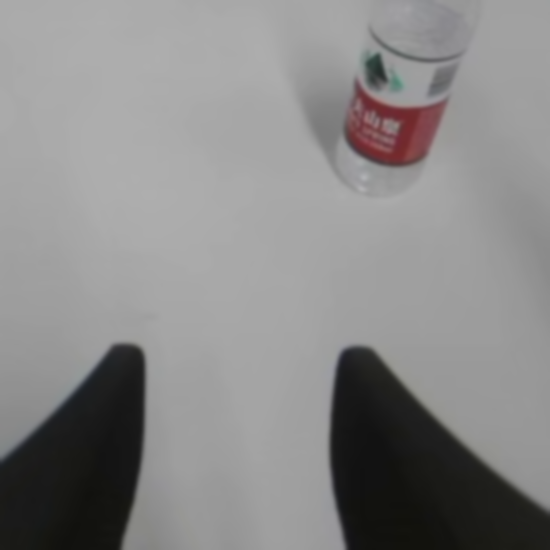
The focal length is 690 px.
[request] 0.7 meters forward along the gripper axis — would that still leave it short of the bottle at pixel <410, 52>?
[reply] No.
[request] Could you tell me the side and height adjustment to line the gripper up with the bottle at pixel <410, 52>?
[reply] 0.098 meters right, 0.009 meters up.
